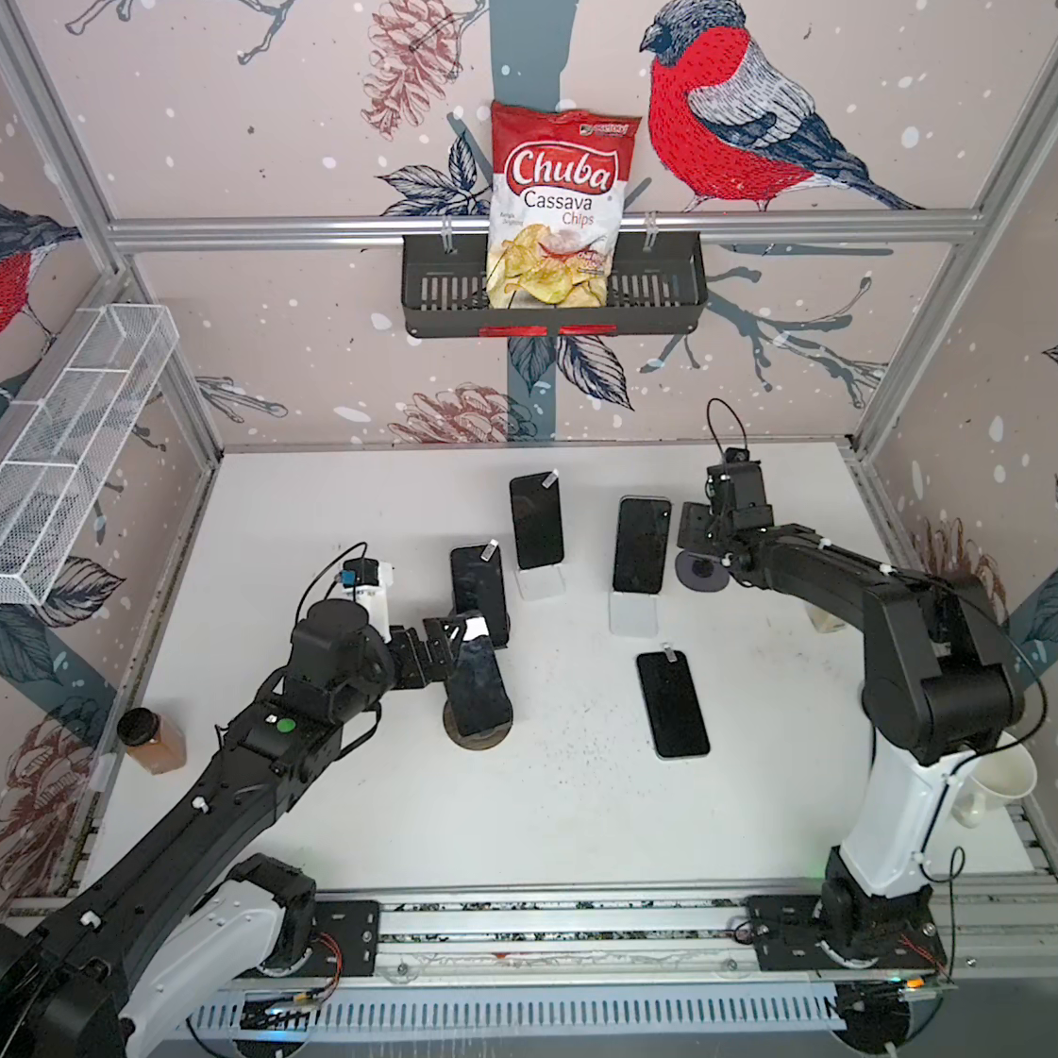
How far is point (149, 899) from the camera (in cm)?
45.0
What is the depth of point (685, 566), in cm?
106.5
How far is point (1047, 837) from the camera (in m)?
0.859
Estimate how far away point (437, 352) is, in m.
1.146
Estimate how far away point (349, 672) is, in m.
0.633
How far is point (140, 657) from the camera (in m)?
1.031
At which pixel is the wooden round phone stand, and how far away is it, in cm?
(478, 740), 86.5 cm
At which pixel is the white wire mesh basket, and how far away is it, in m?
(104, 384), 0.890 m
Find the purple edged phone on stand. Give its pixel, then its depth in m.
(479, 584), 0.933 m
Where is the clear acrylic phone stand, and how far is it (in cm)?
(631, 613), 100.8 cm
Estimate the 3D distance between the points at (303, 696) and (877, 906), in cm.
56.2
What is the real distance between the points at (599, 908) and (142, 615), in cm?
78.6
